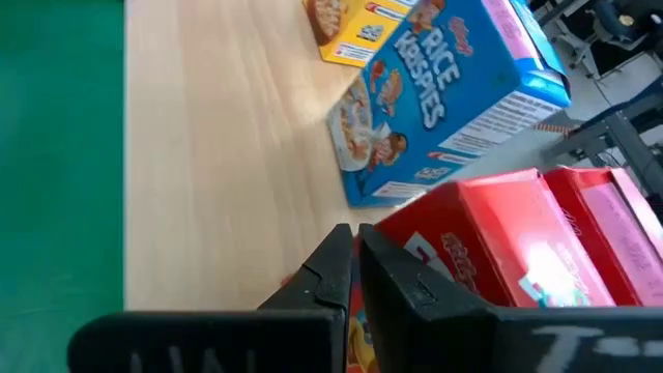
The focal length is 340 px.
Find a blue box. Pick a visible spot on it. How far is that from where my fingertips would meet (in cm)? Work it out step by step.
Where the fingertips would meet: at (360, 244), depth ≈ 10.9 cm
Blue box: at (461, 82), depth ≈ 14.4 cm
Ahead = object depth - fingertip depth = 14.4 - 10.9 = 3.5 cm
Right of the fingertips ≈ 4.7 cm
Down from the fingertips ≈ -6.3 cm
Straight-line distance = √(ahead² + right² + down²) = √(3.5² + 4.7² + (-6.3)²) = 8.6 cm
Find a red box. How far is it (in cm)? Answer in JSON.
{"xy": [613, 221], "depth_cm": 10.5}
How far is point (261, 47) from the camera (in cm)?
23.9
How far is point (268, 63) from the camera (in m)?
0.23
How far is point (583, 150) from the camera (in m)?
2.54
